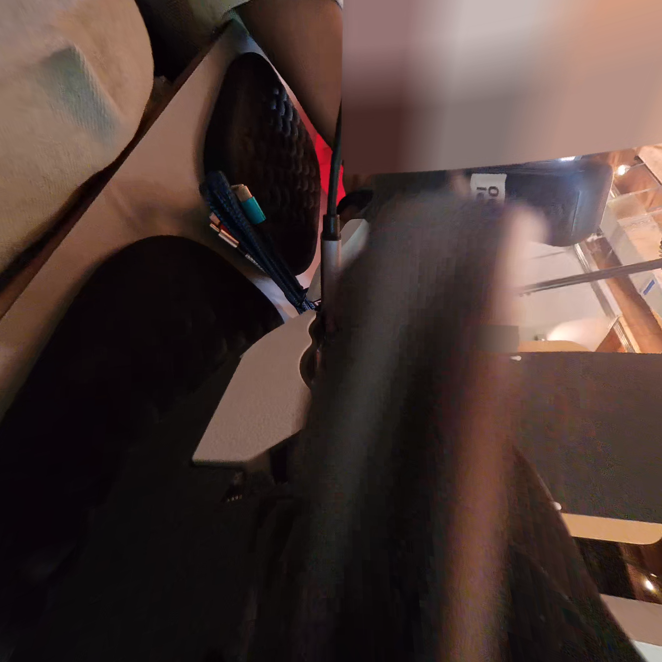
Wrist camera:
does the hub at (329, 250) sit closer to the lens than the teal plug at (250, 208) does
Yes
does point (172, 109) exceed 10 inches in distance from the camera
No
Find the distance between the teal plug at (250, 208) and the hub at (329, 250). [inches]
About 2.2 inches
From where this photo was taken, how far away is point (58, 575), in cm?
About 8.0 centimetres
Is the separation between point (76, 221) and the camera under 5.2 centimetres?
No
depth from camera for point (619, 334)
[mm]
About 4045 millimetres
